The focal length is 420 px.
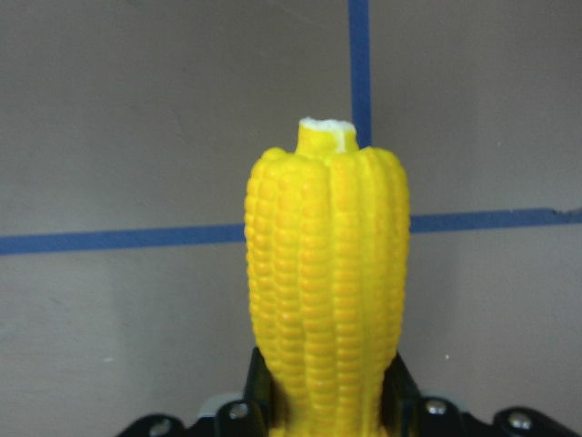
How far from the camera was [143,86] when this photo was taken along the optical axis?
221mm

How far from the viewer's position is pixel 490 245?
24.9cm

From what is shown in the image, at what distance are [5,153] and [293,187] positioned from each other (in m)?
0.19

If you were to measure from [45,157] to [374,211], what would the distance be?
7.60 inches

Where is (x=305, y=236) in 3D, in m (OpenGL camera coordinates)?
(0.003, -0.004, -0.111)

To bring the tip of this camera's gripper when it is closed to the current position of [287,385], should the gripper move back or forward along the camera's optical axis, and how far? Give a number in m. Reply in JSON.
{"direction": "back", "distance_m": 0.034}

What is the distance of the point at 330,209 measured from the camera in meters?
0.11

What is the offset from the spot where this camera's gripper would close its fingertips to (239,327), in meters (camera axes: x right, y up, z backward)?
(-0.043, -0.006, -0.090)

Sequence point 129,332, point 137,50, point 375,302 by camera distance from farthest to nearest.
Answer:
point 129,332 > point 137,50 > point 375,302

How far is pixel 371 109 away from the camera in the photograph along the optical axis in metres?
0.23

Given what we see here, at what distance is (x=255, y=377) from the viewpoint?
0.13m

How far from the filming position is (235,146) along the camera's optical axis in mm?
230

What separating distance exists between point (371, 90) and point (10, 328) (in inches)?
9.67

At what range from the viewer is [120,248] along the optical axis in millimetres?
238

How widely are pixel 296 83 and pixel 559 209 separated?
6.68 inches

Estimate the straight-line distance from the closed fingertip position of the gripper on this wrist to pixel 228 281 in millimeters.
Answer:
100

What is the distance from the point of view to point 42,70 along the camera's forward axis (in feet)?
0.71

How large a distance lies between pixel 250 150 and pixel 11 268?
150mm

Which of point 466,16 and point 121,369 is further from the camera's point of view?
point 121,369

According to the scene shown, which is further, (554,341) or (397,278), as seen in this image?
(554,341)

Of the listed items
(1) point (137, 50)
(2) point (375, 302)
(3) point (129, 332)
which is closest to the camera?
(2) point (375, 302)

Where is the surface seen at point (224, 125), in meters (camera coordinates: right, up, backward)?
(-0.037, 0.051, -0.227)

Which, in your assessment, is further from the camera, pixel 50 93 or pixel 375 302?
pixel 50 93

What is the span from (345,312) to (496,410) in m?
0.22

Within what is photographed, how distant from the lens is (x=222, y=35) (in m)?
0.22

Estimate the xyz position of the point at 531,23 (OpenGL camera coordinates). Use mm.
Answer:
(128, 105, -225)

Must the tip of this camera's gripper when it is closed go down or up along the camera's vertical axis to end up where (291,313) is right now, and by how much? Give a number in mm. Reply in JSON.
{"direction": "up", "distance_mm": 32}
